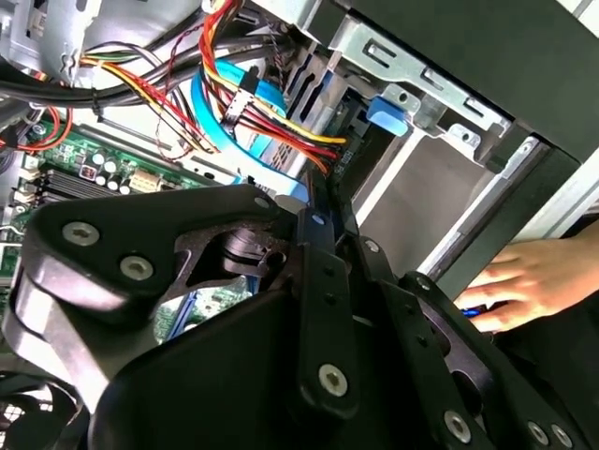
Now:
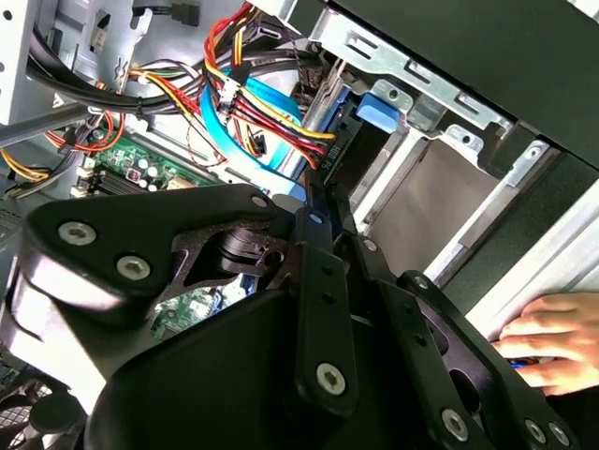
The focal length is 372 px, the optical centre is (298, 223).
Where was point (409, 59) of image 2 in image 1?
[425, 67]
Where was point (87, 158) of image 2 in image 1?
[28, 157]
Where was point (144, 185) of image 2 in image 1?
[102, 182]
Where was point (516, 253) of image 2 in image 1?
[506, 237]
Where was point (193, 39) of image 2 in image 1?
[143, 17]
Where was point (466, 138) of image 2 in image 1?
[466, 135]
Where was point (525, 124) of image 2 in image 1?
[522, 123]
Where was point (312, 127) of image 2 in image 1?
[317, 129]
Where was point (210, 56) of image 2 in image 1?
[209, 60]
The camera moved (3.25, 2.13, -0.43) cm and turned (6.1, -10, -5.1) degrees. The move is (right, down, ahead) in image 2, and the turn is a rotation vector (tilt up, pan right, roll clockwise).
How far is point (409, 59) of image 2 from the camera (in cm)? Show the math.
Same point in image 1: (425, 67)
Lens distortion: small
With the camera's turn undone = (425, 67) rotated by (-6.1, 10, 5.1) degrees = (509, 116)
Parallax in x = 509 − 409 = 100 px
Pixels from centre = 509 − 298 = 211 px
Depth = (focal length × move right − pixels from centre × move ahead) ÷ parallax = (372 × 3.25 − 211 × (-0.43)) ÷ 100 = (1209 − (-90.73)) ÷ 100 = 1299.73 ÷ 100 = 13.0 cm
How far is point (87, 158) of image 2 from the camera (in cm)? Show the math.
Same point in image 1: (28, 157)
Lens distortion: small
With the camera's turn undone = (28, 157) rotated by (-6.1, 10, 5.1) degrees = (124, 183)
Parallax in x = 124 − 87 = 37 px
Pixels from centre = 124 − 298 = -174 px
Depth = (focal length × move right − pixels from centre × move ahead) ÷ parallax = (372 × 3.25 − (-174) × (-0.43)) ÷ 37 = (1209 − 74.82) ÷ 37 = 1134.18 ÷ 37 = 30.7 cm
